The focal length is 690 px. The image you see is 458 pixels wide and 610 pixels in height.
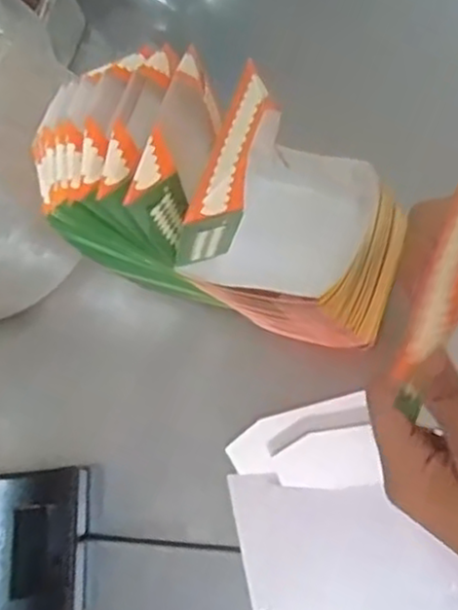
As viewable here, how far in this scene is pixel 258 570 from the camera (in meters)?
0.565

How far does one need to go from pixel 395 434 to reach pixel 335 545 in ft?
0.890

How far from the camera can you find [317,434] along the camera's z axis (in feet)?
1.879

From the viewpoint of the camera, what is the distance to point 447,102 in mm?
1160

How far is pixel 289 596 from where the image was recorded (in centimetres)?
55.9

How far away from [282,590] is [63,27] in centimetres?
53.1

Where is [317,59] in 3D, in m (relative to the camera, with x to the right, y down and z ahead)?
(0.149, -0.408, 1.092)

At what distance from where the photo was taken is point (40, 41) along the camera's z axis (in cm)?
46.2

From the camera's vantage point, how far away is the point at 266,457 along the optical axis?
576 mm

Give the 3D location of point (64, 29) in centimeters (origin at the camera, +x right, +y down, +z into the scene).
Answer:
(-14.9, -26.3, 66.2)

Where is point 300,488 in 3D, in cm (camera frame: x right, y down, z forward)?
(6.3, 14.7, 57.2)

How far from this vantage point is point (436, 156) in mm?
1219

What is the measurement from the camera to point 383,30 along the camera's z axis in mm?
1082

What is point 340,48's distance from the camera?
1.090 m
